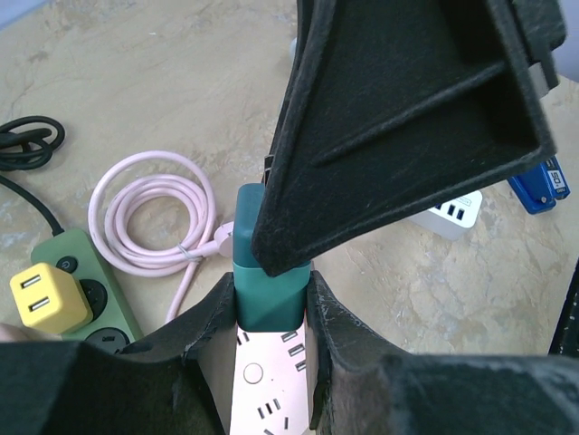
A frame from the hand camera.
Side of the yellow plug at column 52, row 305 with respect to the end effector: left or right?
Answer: Left.
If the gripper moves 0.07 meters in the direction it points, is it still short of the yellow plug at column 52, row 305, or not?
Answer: No.
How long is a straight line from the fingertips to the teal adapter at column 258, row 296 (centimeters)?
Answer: Roughly 3.6 centimeters.
